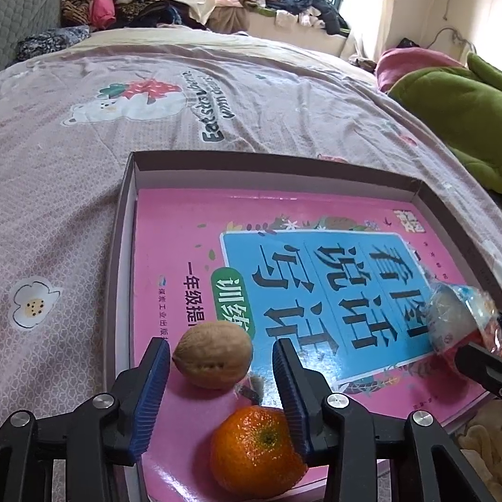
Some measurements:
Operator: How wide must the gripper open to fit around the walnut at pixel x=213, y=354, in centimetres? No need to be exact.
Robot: Maybe 3 cm.
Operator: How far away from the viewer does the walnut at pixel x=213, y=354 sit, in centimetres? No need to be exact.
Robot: Close to 11 cm.
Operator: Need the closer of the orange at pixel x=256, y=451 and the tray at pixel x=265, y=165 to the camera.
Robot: The orange is in front.
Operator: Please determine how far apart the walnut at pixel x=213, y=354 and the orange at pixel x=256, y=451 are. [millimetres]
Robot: Straight line: 43 mm.
